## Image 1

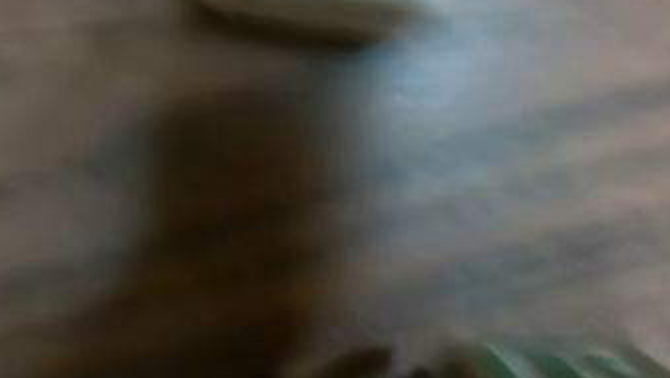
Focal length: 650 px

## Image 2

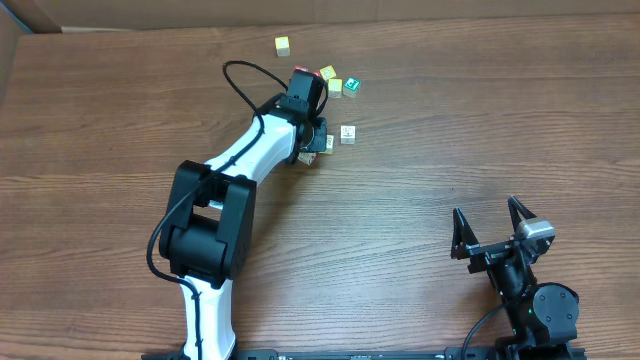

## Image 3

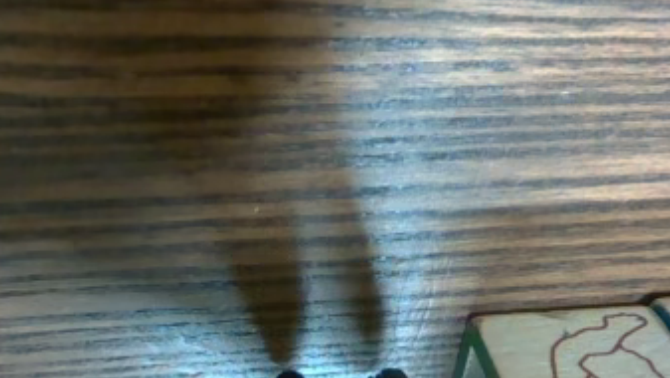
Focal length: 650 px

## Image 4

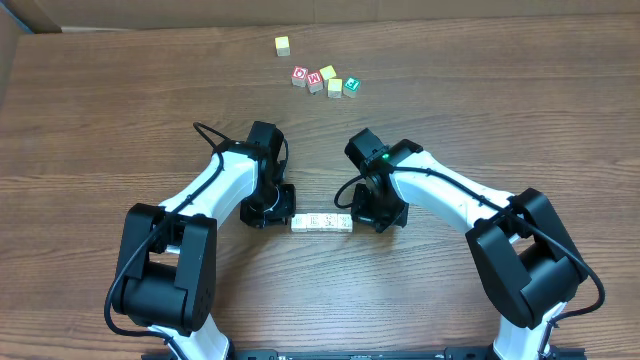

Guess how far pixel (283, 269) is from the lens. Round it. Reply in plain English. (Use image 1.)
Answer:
It's roughly 11 centimeters from the lens.
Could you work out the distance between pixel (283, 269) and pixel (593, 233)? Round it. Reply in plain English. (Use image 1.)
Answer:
Estimated: 5 centimeters.
